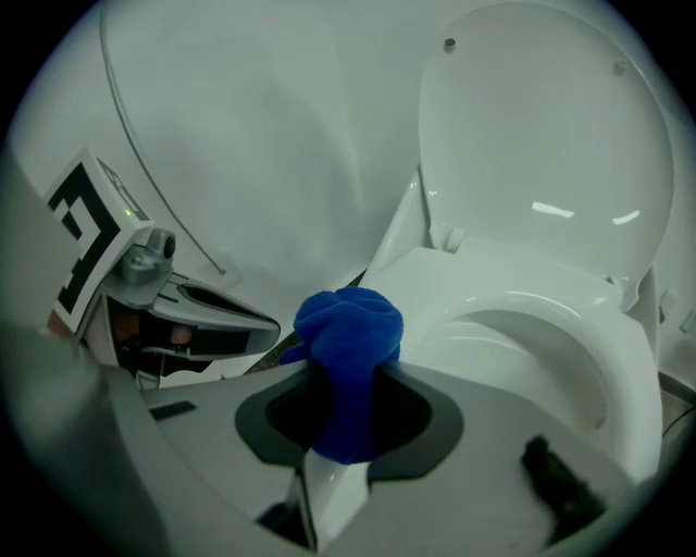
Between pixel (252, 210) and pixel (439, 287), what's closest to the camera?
Pixel (439, 287)
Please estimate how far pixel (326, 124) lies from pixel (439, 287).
Approx. 25.7 inches
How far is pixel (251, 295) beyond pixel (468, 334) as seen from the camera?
Approx. 10.3 inches
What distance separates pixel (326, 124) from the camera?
Approx. 18.0 inches
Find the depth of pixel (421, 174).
Approx. 8.0 inches
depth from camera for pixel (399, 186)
Approx. 21.7 inches
